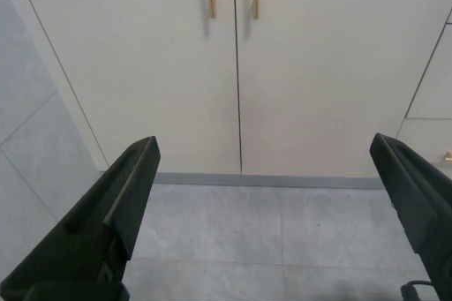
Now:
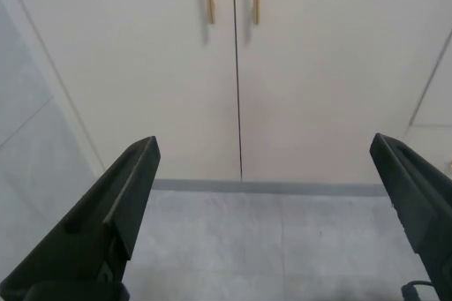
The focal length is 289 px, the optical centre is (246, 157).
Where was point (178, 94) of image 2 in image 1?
[180, 89]
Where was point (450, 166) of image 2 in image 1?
[445, 159]
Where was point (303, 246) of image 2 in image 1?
[301, 238]
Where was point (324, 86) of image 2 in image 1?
[322, 80]
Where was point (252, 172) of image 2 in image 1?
[252, 166]
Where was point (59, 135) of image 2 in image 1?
[63, 129]
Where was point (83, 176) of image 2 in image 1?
[86, 170]
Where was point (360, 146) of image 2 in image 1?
[358, 143]
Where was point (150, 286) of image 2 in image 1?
[152, 276]
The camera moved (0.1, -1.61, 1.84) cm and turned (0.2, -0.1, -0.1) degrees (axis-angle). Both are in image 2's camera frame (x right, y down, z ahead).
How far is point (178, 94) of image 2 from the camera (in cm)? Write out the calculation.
Same point in image 1: (180, 89)
Lens distortion: small
Corrected for the turn = (180, 89) rotated by (-0.2, 0.1, 0.1) degrees = (181, 90)
Disparity in y = 90 - 94 = -4 px, too small to triangulate
Depth: about 67.5 cm
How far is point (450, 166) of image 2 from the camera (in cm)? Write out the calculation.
Same point in image 1: (445, 159)
Lens distortion: small
Corrected for the turn = (445, 159) rotated by (-0.2, 0.1, 0.1) degrees = (446, 160)
Disparity in y = 160 - 166 = -6 px, too small to triangulate
Depth: about 80.4 cm
